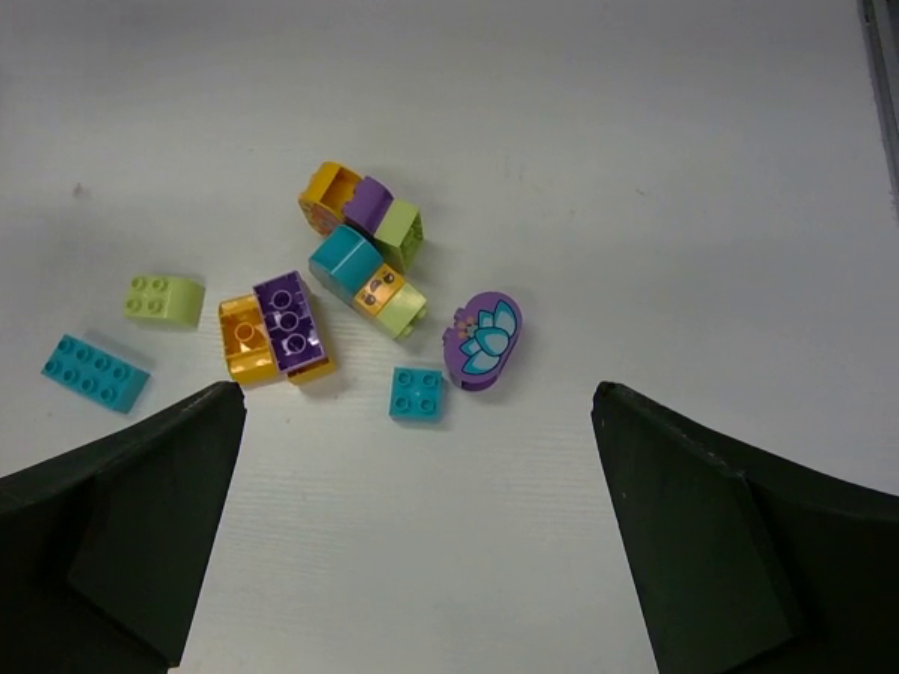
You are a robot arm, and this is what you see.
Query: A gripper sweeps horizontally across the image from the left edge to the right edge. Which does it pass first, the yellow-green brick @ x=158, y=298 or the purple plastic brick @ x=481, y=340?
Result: The yellow-green brick
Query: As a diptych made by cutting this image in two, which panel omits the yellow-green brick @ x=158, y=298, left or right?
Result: Right
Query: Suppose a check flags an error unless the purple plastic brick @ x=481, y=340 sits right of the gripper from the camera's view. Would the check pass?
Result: Yes
